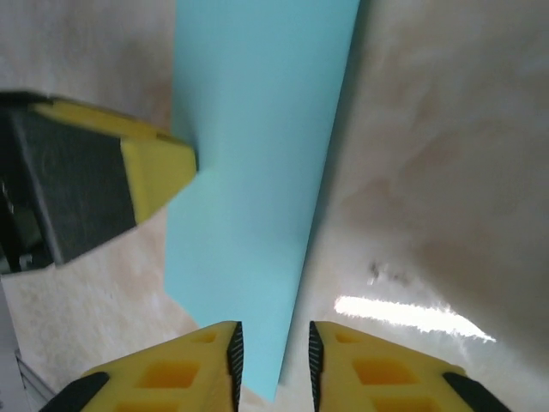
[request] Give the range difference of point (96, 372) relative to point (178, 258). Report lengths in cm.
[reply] -12.8
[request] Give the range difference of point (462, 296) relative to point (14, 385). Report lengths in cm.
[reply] -50.7
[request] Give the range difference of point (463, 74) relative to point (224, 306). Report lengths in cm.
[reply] -8.6
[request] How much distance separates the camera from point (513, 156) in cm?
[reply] 8.4
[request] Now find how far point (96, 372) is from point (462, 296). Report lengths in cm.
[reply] 9.6
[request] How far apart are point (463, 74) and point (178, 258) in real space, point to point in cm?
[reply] 16.0
